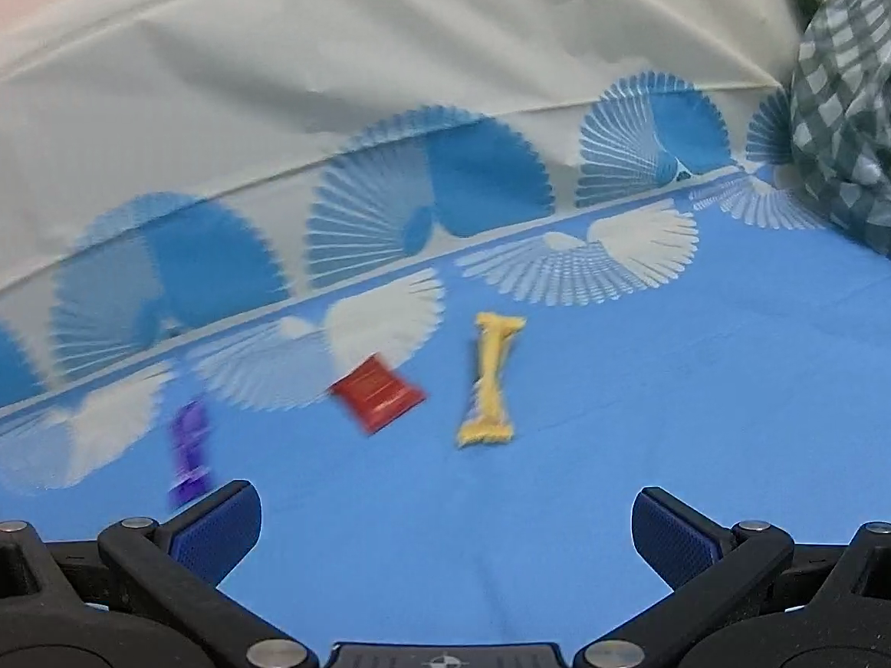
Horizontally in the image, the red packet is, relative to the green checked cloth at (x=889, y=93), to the left.
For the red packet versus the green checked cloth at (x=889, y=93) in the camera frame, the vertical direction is down.
